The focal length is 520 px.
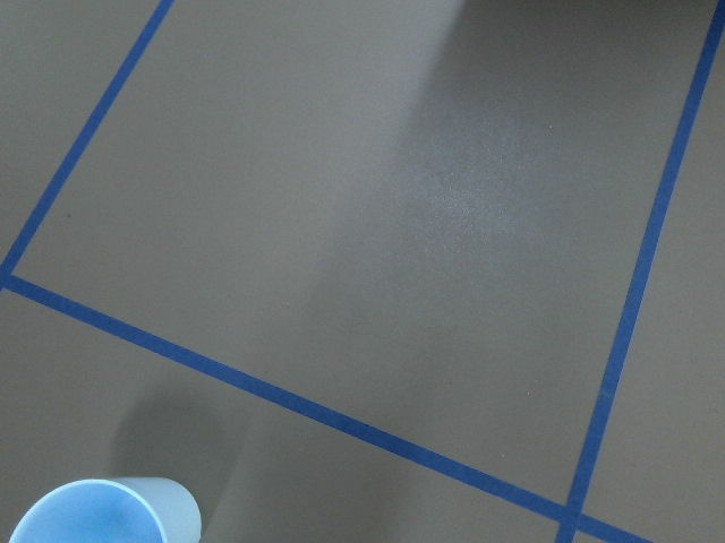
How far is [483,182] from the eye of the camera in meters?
0.366

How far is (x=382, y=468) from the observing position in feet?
1.059

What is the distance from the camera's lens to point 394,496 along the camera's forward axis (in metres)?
0.319

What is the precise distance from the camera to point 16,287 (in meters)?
0.350

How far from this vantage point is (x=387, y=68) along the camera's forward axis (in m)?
0.387

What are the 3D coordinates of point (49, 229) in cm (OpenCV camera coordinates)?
(-21.6, -2.8, 36.0)

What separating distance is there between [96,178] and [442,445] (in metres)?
0.297

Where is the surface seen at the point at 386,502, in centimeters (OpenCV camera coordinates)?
(1.5, 14.2, 31.8)

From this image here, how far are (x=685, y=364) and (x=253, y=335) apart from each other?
28.1 cm

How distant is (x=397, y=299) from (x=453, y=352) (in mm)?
50

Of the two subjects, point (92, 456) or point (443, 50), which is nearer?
point (92, 456)

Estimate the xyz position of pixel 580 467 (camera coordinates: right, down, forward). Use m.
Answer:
(0.135, 0.123, 0.323)

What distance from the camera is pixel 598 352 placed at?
0.339m

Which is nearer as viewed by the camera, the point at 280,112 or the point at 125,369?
the point at 125,369

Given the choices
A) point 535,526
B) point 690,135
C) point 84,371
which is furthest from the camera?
point 690,135

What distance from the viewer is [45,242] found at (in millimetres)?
357

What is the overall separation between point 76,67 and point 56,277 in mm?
162

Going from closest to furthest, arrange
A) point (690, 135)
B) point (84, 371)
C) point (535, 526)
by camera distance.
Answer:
point (535, 526) < point (84, 371) < point (690, 135)

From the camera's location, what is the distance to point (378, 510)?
0.317 m

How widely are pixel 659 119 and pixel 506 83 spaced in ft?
0.369

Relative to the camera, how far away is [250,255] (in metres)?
0.355

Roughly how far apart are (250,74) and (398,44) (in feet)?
0.368
